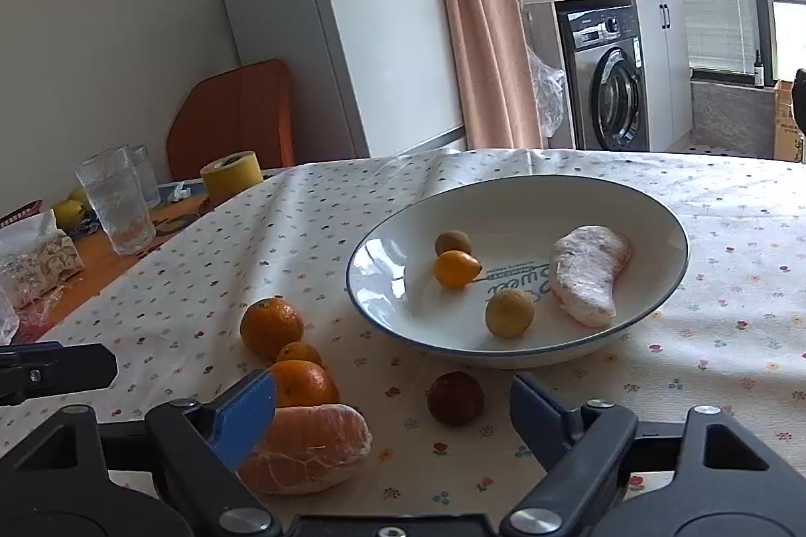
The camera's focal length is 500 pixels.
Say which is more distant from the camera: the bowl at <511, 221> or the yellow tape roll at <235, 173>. yellow tape roll
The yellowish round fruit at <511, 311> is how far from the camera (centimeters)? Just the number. 25.2
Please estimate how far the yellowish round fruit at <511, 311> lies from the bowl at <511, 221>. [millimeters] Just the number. 122
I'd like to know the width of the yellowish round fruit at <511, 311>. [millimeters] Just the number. 26
